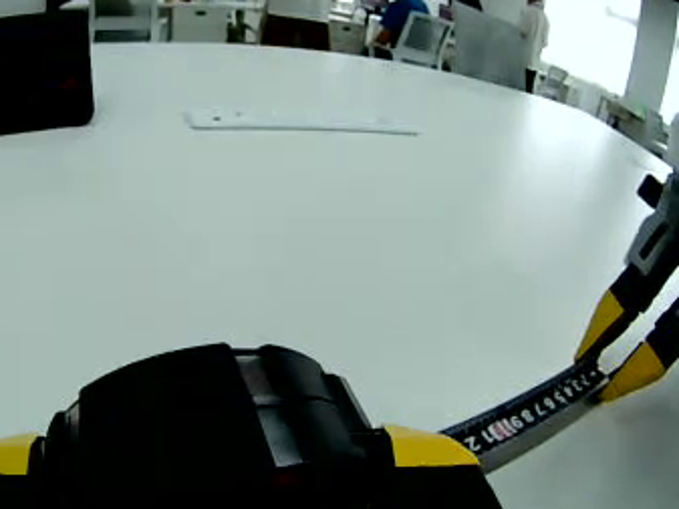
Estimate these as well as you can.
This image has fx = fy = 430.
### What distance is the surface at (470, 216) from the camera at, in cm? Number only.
36.1

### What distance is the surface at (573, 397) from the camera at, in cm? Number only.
20.1

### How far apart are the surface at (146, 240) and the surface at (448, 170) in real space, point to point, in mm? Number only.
319

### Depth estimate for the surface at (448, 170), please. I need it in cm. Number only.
43.9

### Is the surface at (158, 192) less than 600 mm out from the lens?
yes

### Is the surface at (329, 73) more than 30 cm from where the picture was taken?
yes

